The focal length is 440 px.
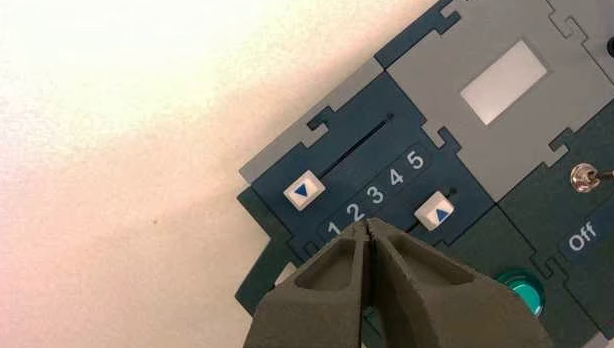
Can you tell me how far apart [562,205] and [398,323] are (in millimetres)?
182

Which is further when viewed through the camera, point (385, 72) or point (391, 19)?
point (391, 19)

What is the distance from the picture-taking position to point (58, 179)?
1.067 feet

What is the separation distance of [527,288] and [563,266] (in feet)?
0.093

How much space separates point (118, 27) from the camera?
32.0 cm

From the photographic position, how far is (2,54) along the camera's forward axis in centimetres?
32.2

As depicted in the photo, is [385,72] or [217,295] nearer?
[385,72]

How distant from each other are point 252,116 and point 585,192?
22.4 cm

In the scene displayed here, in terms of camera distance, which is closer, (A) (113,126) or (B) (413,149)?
(B) (413,149)

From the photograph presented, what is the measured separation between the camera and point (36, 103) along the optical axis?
12.72 inches

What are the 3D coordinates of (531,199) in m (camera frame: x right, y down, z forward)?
(0.128, 0.015, 0.238)

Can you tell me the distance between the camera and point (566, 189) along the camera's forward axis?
9.36 inches

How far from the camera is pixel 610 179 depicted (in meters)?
0.237

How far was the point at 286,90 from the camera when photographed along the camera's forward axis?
0.322 meters

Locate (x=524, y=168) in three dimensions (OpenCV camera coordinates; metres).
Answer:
(0.124, -0.003, 0.238)

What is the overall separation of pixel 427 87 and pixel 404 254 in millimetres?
154

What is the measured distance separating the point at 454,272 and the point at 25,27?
35.0cm

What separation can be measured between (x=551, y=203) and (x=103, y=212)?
0.300 m

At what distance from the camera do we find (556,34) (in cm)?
23.5

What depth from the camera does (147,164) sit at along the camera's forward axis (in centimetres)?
32.4

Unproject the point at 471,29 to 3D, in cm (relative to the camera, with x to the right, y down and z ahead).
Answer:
(9.3, -8.2, 23.6)
